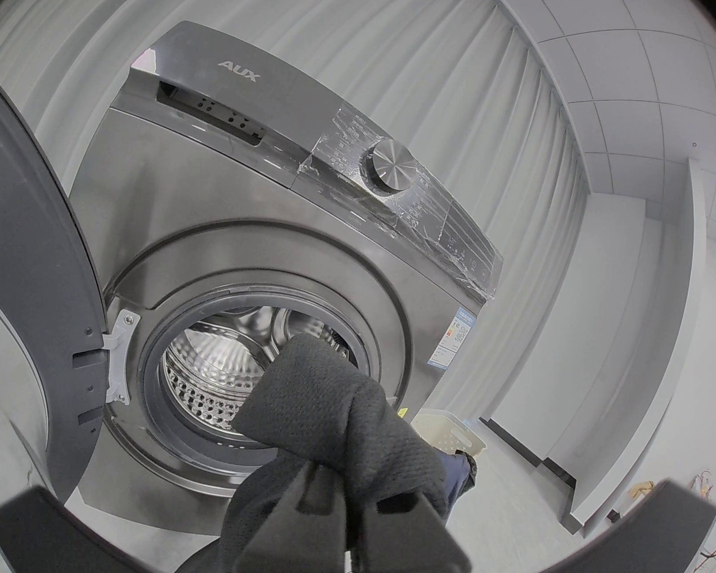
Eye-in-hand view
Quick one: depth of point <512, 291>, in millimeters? 1437
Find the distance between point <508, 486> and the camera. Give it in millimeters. 1010
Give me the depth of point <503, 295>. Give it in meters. 1.39
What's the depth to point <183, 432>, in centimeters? 25
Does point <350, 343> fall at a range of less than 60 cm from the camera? Yes
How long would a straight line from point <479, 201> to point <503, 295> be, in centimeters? 68
